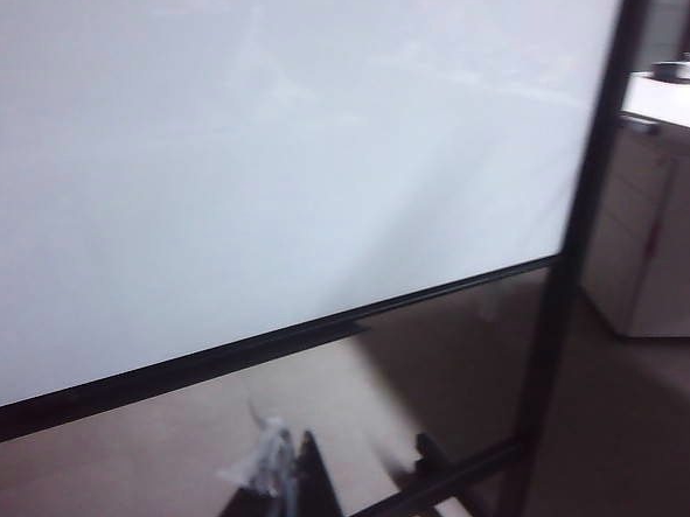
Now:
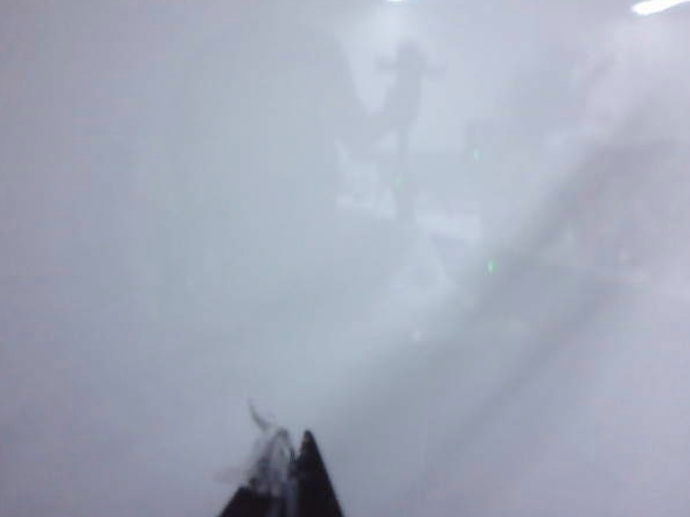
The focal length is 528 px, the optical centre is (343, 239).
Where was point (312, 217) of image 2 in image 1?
out of view
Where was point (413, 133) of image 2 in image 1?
out of view
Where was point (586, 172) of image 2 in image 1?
out of view
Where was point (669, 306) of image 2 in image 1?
[482, 37]
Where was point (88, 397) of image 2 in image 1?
out of view
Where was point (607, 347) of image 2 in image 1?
[418, 81]
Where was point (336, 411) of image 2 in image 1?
[102, 150]
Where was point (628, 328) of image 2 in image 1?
[440, 61]
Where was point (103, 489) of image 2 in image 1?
out of view
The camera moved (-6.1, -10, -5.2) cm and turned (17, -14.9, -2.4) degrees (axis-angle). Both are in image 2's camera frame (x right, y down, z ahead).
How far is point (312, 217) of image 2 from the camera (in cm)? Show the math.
Same point in image 1: out of view, so can't triangulate
Depth by eye ≈ 42.0 cm
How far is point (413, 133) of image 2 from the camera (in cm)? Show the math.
Same point in image 1: out of view, so can't triangulate
Depth by eye ≈ 42.7 cm
